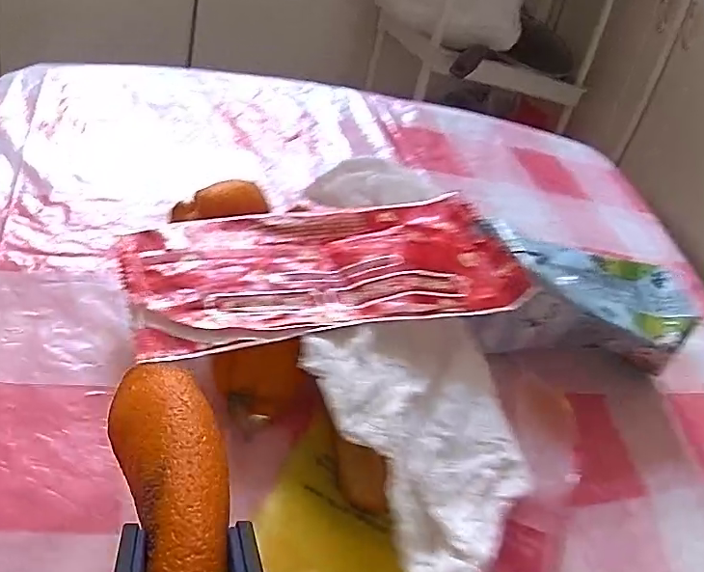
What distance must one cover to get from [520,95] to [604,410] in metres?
1.018

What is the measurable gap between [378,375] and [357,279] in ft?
0.137

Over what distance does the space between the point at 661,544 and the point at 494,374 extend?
10.7 cm

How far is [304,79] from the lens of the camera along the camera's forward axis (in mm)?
1153

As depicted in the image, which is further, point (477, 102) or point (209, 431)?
point (477, 102)

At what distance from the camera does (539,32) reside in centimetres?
104.5

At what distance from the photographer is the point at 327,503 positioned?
0.585 ft

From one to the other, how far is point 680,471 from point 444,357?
0.152 meters

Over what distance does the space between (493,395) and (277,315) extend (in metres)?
0.087

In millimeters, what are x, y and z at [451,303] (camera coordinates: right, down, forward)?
(37, 5, 217)

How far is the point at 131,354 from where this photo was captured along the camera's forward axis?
0.197m

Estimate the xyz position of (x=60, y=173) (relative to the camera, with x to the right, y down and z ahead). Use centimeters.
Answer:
(-13.8, -6.0, 26.3)

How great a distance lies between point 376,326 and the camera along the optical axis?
0.656 ft

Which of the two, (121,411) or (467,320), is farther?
(467,320)

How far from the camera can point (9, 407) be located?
0.539 ft

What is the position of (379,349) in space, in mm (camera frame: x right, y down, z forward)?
(9, 21, 196)

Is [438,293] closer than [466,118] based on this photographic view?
Yes

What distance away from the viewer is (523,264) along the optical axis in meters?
0.232

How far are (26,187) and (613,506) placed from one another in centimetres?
29.9

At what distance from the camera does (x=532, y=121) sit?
1.147 meters

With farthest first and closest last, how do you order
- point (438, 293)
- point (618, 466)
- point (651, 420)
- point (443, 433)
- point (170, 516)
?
point (651, 420), point (618, 466), point (438, 293), point (443, 433), point (170, 516)

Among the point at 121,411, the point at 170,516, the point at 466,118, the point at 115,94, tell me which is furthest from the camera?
the point at 466,118

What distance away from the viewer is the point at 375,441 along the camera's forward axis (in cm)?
16.8
